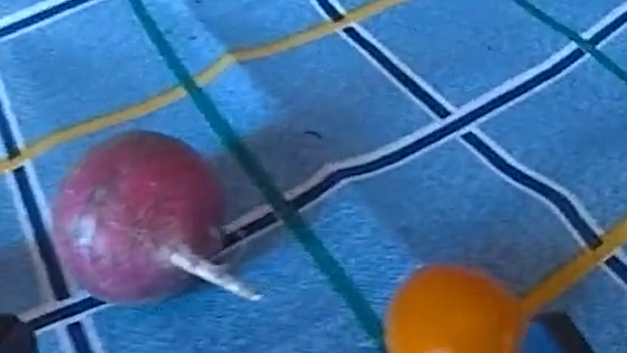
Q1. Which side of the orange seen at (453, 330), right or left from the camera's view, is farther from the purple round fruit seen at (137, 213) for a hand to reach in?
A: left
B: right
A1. B

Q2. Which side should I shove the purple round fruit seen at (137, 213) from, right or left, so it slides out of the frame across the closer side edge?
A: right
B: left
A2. A

